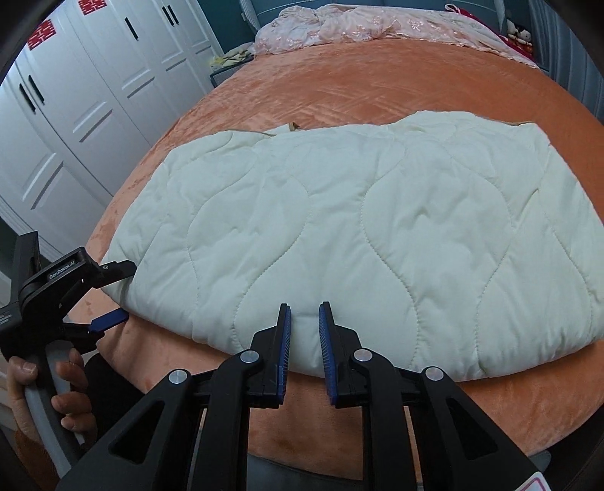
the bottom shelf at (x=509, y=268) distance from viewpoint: Not in view
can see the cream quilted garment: Yes
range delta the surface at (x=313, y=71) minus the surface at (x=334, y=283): 0.407 m
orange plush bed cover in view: Yes
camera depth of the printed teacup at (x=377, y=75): Can't see any printed teacup
